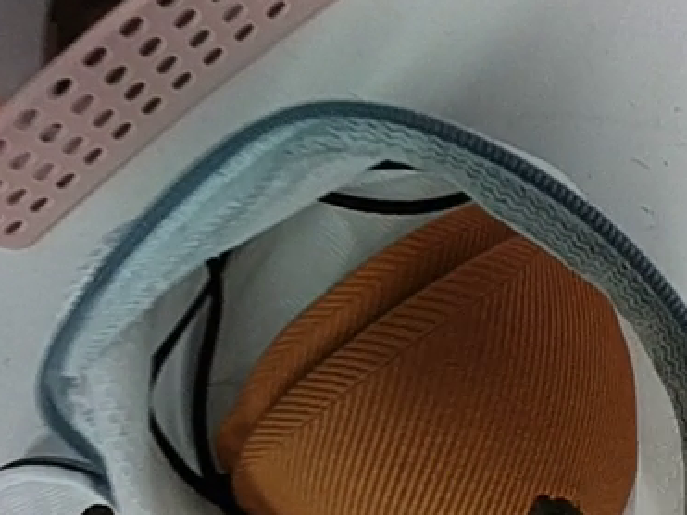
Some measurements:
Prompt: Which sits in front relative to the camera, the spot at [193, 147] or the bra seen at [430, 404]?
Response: the bra seen at [430, 404]

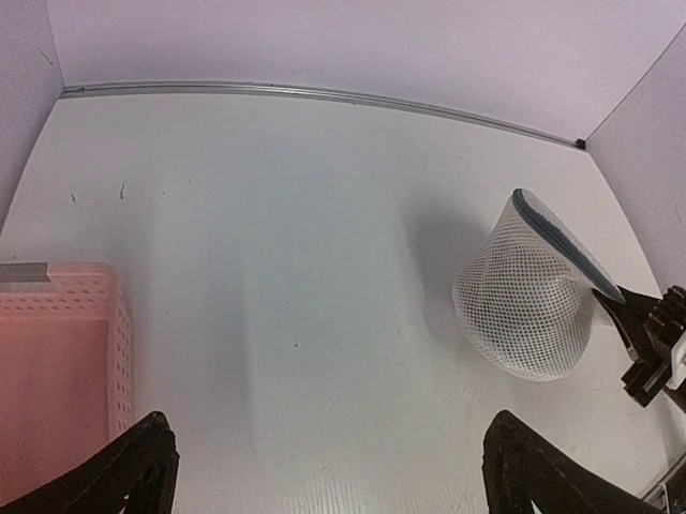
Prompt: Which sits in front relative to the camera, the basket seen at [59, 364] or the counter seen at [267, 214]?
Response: the basket

